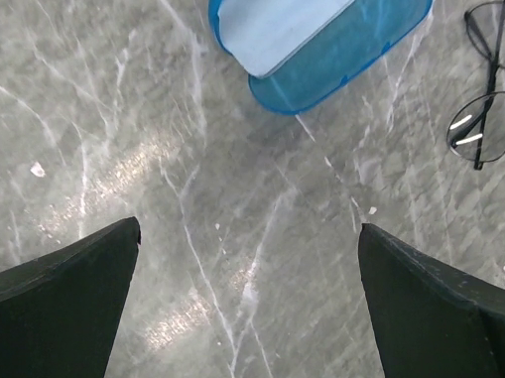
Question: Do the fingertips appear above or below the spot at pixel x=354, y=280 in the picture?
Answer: above

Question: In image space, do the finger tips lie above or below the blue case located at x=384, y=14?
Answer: below

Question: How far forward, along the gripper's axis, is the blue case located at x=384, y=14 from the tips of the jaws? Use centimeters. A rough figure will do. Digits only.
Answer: 22

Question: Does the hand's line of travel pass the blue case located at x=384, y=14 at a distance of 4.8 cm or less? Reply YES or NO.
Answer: NO

